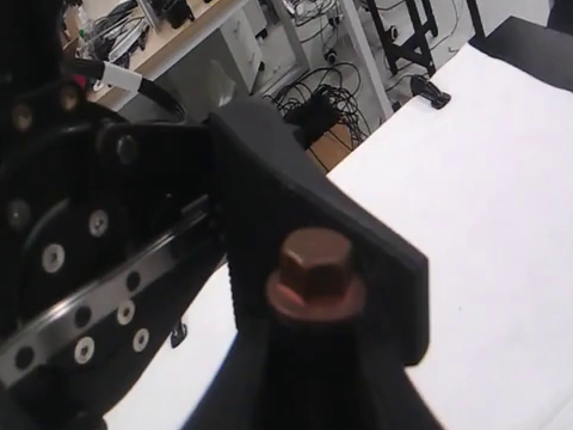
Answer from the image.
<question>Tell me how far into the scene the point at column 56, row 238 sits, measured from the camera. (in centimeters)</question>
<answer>The point at column 56, row 238 sits about 15.3 centimeters away.</answer>
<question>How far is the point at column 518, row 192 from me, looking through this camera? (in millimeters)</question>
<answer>The camera is 480 millimeters from the point at column 518, row 192.</answer>
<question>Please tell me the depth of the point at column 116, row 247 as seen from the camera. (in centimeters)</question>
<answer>It's about 16.6 centimeters away.</answer>
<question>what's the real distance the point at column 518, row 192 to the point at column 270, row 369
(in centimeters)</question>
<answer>That's roughly 42.5 centimeters.</answer>
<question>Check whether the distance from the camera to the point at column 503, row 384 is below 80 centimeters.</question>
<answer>yep</answer>
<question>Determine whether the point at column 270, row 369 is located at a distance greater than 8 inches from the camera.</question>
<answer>nope</answer>
